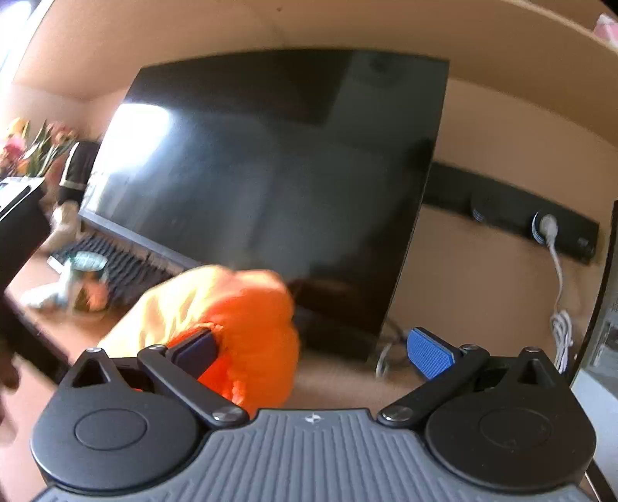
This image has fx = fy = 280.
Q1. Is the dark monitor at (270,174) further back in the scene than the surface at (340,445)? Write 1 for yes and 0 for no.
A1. 1

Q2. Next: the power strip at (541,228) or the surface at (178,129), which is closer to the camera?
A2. the power strip at (541,228)

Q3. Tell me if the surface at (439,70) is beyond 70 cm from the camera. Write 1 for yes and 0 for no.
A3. 0

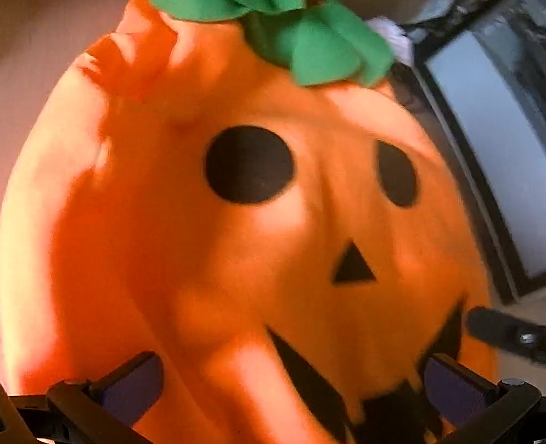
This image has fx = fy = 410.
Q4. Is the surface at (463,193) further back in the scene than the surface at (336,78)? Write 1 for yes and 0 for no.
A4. 1

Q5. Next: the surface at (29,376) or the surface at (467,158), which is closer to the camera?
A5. the surface at (29,376)

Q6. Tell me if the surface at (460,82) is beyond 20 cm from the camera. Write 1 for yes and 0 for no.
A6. 1

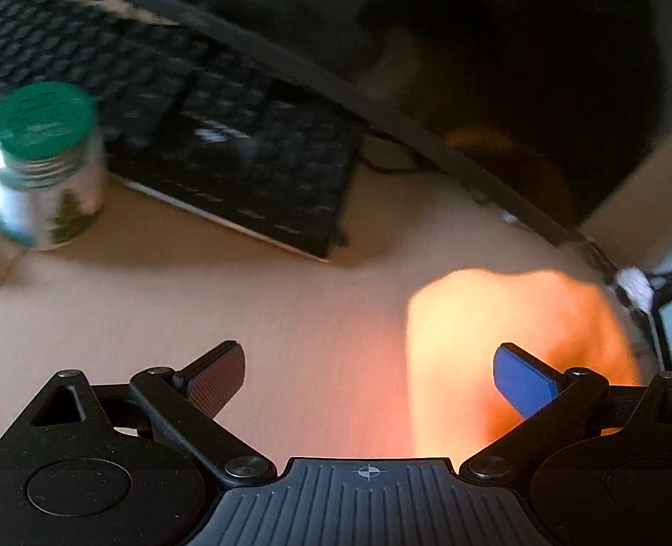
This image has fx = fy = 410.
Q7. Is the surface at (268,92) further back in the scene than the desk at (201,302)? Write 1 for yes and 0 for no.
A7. 1

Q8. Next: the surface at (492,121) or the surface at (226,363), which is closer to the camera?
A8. the surface at (226,363)

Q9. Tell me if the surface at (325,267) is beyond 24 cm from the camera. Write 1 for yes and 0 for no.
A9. 1

